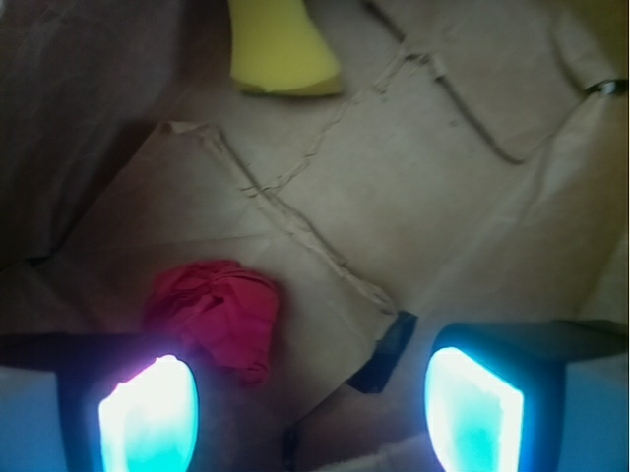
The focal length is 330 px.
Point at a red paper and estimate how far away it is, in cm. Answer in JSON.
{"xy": [218, 314], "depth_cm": 13.7}
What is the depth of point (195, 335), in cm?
13.6
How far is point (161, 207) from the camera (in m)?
0.170
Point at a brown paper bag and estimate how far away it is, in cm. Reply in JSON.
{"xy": [472, 225], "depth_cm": 17.9}
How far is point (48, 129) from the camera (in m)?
0.126
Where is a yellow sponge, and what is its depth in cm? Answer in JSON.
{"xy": [281, 49], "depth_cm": 13.4}
